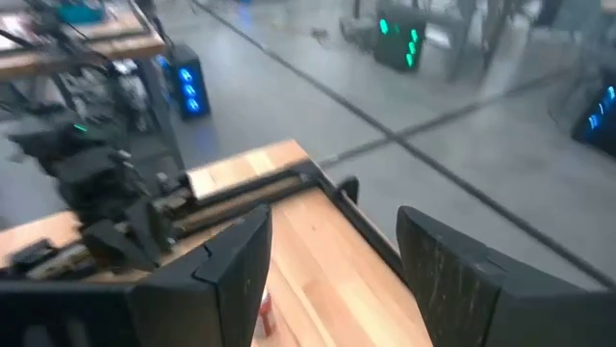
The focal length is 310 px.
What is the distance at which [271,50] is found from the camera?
375.5cm

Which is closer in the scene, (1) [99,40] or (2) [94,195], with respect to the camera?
(2) [94,195]

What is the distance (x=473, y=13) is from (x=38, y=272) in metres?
3.556

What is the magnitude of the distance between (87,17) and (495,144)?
8.792 ft

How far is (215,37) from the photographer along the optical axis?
4.091 metres

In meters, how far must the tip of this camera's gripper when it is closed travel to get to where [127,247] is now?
0.287

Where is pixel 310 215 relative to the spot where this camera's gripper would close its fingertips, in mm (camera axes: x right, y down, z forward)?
(-8, 63, 506)

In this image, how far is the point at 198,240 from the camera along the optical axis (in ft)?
1.901

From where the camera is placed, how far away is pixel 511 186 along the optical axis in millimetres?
1930

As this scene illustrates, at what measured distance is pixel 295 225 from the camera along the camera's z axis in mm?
599

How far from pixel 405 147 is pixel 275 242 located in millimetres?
1865

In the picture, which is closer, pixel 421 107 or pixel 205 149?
pixel 205 149

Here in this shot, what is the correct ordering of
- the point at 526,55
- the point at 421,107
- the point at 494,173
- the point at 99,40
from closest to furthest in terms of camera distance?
the point at 99,40, the point at 494,173, the point at 421,107, the point at 526,55

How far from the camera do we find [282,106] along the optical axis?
267.3 centimetres

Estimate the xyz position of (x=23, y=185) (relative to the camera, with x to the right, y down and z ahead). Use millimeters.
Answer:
(-1742, 69, 1877)

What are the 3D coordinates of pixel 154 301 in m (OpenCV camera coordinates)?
(-0.021, 0.017, 0.041)

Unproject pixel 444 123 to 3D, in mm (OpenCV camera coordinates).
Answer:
(1088, -405, 2489)

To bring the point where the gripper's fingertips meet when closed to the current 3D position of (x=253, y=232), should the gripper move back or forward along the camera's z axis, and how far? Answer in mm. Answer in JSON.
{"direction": "back", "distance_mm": 28}

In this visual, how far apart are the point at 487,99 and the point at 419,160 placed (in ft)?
3.956

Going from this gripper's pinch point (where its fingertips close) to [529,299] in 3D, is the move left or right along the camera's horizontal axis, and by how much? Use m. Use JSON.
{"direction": "right", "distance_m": 0.027}

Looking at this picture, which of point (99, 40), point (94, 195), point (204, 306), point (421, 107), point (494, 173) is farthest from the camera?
point (421, 107)

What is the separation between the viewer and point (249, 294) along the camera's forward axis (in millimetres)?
79

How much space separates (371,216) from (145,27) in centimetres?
155.1

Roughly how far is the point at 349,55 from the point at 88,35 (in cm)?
270.3

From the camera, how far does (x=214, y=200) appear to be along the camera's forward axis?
0.633 metres

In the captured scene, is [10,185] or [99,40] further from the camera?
[10,185]

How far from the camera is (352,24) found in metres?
3.884
